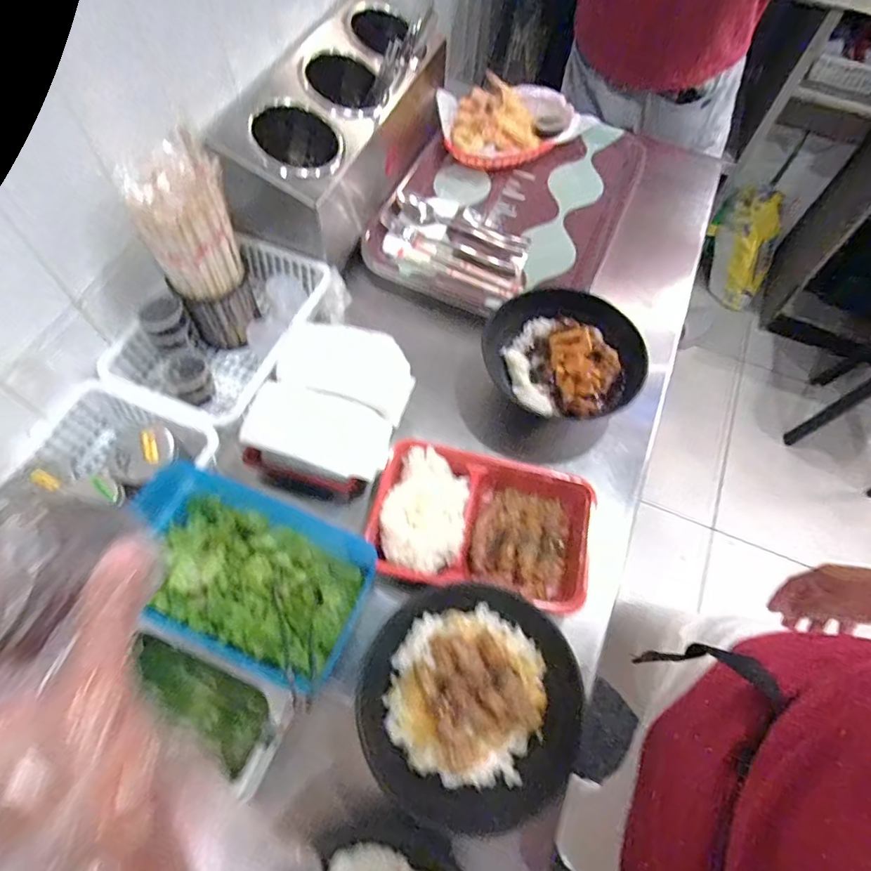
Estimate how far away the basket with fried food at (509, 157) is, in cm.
81.5
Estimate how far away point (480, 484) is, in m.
0.52
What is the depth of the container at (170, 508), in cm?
47.5
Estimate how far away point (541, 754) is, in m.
0.42
